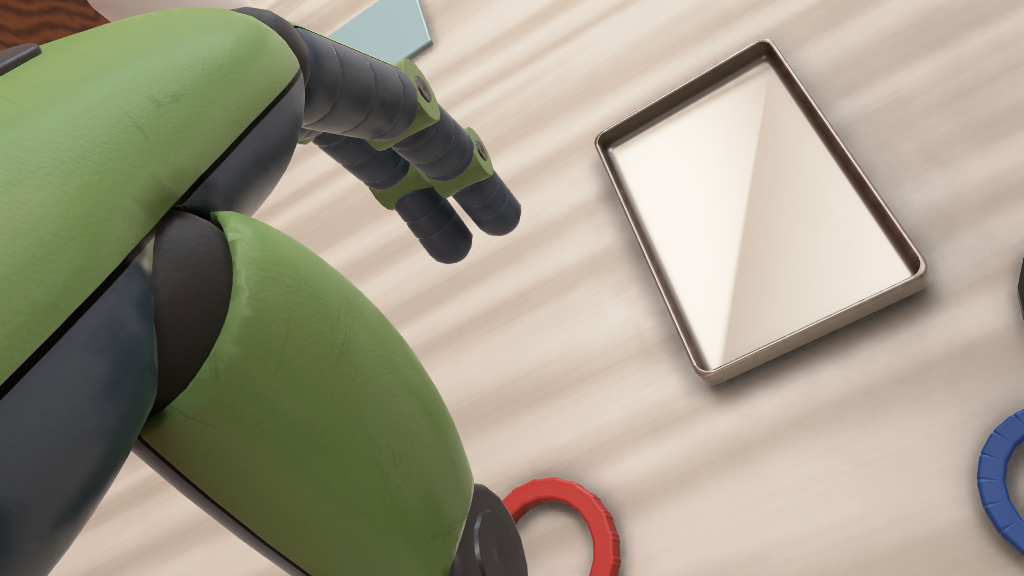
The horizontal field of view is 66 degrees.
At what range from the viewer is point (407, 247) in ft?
1.842

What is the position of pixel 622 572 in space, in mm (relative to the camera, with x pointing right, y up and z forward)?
(56, -143, 395)

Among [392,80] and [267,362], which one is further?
[392,80]

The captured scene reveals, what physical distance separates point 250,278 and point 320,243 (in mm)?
545

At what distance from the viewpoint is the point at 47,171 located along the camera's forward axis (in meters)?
0.068

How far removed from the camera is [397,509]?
0.091m

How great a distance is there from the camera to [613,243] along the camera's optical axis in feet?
1.567

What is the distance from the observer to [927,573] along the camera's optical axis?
1.093 ft

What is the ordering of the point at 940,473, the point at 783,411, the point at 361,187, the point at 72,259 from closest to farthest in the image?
the point at 72,259 → the point at 940,473 → the point at 783,411 → the point at 361,187

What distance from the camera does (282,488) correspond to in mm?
83

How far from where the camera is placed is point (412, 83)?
173mm

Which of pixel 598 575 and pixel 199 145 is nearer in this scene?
pixel 199 145

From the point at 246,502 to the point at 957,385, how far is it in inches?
14.08

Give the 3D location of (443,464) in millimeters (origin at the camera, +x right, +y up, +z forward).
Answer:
(-8, -22, 96)

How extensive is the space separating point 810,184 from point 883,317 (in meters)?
0.085

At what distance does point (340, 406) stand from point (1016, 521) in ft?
1.088

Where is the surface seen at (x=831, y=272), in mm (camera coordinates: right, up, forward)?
(163, 8, 401)

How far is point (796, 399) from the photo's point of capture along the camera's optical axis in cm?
38.8

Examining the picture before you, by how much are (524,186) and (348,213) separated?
15.5 centimetres

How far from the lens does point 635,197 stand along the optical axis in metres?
0.479

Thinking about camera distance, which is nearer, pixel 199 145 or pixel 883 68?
pixel 199 145

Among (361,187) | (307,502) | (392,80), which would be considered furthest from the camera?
(361,187)

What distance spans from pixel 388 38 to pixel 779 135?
0.358 m
